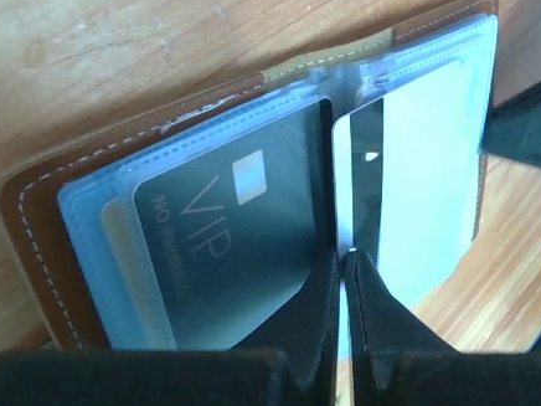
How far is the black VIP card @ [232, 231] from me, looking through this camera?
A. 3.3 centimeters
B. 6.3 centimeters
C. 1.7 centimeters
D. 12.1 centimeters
D
